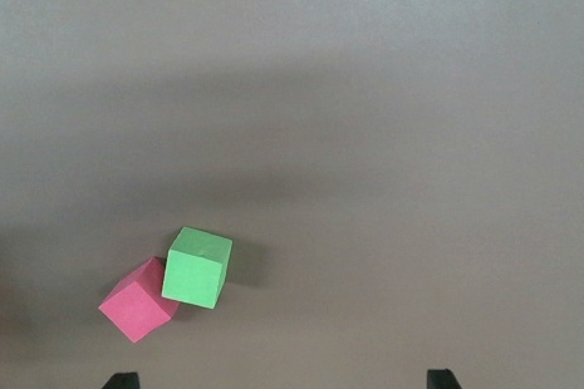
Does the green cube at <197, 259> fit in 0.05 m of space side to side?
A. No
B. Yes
A.
